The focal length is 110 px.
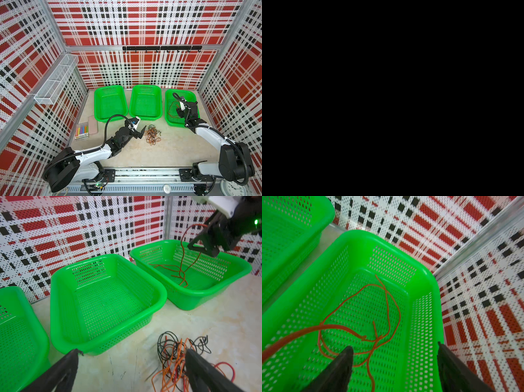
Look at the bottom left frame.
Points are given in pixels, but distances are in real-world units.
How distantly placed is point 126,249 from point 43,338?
22.95 inches

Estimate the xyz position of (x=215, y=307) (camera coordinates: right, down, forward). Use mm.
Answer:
(260, 38, 341)

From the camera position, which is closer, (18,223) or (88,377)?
(88,377)

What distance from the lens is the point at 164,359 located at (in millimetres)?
243

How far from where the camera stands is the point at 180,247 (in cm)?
53.0

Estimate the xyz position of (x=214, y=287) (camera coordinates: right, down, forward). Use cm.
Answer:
(19.8, -1.4, 26.2)

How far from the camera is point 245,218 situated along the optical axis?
0.655 feet

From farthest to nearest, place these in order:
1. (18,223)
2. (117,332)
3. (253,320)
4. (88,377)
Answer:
1. (18,223)
2. (253,320)
3. (88,377)
4. (117,332)

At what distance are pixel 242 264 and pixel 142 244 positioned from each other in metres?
0.505

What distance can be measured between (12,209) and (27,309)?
0.322 metres

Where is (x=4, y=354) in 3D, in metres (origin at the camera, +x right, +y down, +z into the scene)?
(-0.331, 0.148, 0.290)

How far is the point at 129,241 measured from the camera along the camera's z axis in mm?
652

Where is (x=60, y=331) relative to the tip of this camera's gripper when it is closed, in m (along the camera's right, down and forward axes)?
(-0.138, 0.019, 0.121)

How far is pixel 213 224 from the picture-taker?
228 millimetres

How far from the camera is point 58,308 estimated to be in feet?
0.885

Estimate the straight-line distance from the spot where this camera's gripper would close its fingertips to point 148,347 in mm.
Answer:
196

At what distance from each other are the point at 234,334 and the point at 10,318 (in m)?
0.679

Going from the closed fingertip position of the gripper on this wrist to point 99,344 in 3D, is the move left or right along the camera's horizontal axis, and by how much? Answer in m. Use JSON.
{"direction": "left", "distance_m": 0.053}

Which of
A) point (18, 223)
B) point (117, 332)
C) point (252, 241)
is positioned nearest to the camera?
point (117, 332)

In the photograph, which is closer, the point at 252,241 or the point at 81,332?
the point at 81,332

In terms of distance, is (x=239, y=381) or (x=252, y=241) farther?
(x=252, y=241)

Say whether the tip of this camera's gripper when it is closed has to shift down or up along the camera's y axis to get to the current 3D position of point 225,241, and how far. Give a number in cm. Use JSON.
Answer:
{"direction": "up", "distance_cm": 15.1}

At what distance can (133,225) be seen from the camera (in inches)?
24.21

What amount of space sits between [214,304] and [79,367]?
1.350 ft

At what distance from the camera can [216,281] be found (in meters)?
0.415

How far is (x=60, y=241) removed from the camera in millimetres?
461

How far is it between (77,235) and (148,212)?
1.361ft
